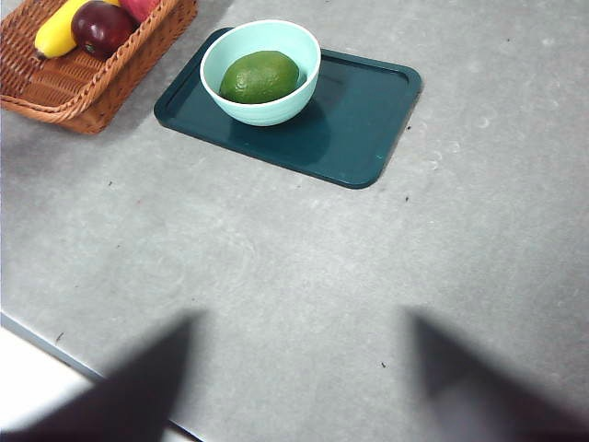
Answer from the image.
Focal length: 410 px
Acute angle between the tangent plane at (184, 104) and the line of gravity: 89 deg
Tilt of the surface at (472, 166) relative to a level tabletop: 0 deg
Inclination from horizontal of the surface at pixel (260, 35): 65 deg
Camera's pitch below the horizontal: 60 deg
